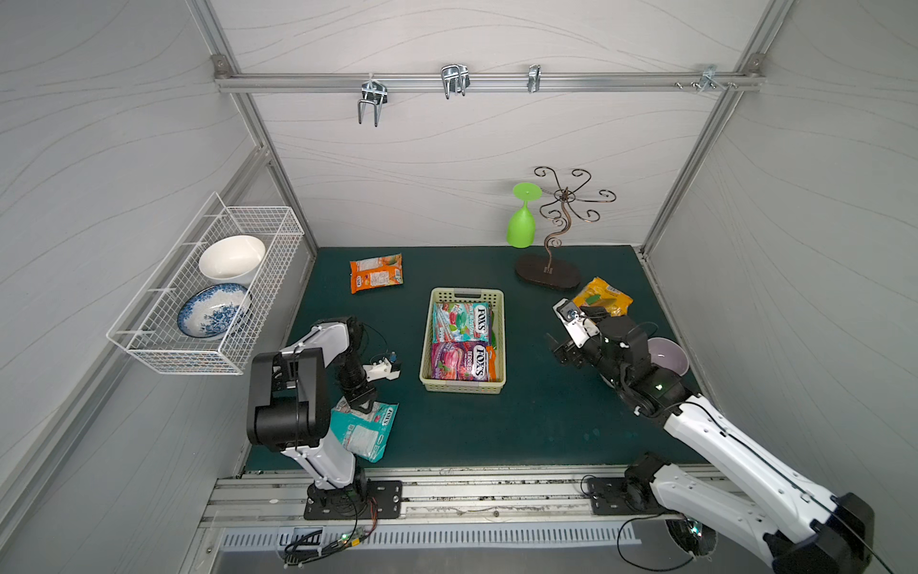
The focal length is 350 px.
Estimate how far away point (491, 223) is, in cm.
118.1
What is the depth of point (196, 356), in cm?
55.7
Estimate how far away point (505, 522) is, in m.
0.729
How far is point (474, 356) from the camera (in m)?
0.918
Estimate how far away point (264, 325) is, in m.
0.664
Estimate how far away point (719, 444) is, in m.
0.475
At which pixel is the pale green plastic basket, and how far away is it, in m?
(464, 339), 0.939 m
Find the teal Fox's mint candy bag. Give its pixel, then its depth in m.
(453, 322), 0.968 m
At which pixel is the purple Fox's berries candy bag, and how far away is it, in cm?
(463, 360), 90.6 cm
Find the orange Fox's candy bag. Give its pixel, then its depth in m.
(368, 272), 1.151 m
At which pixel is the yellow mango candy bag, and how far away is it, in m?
(597, 293), 1.065 m
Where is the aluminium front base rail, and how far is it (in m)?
(537, 499), 0.765 m
